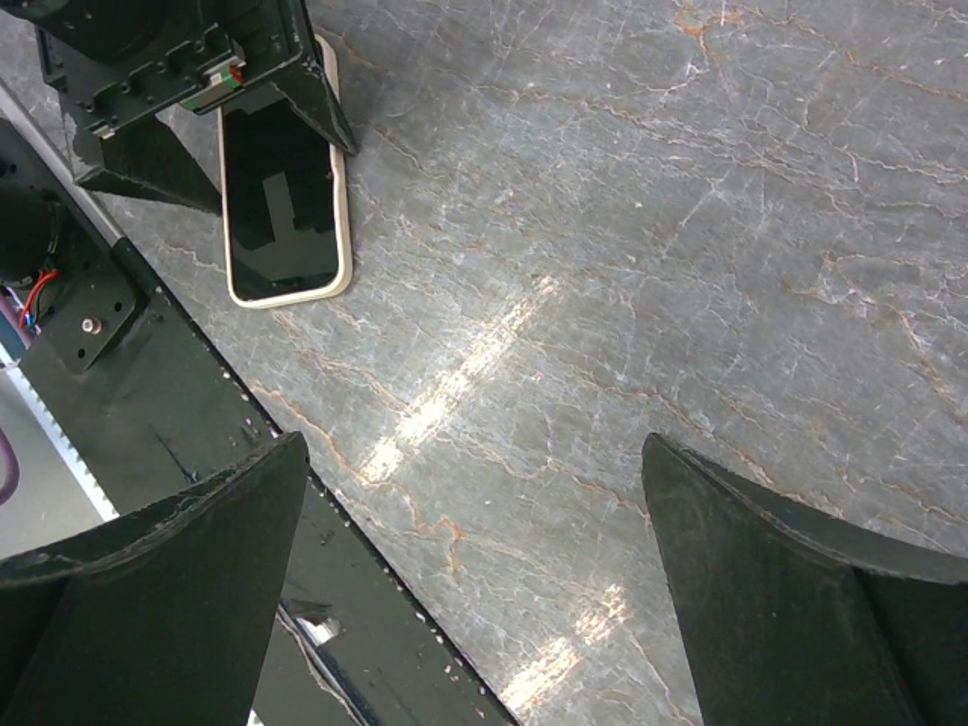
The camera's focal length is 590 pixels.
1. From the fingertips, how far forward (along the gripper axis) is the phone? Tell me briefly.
215mm or so.
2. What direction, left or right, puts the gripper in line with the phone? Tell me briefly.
Left, no doubt.
